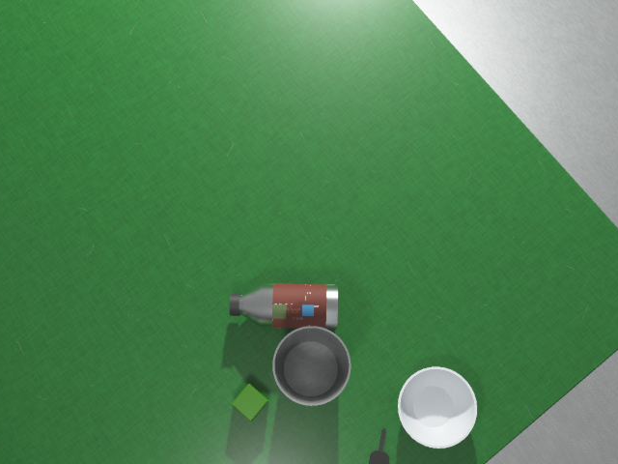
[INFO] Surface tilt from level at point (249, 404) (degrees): 0
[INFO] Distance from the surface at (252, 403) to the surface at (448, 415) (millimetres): 267
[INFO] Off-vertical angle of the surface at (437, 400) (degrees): 90
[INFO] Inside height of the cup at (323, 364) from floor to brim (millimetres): 127
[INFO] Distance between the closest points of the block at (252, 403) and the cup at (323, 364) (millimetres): 30
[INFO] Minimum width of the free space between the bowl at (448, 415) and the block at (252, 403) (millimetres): 171
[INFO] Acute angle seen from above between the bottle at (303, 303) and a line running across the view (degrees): 1
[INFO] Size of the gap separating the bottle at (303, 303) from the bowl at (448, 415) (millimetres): 115
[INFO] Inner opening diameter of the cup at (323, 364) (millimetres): 89
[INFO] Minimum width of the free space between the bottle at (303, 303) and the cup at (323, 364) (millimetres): 12
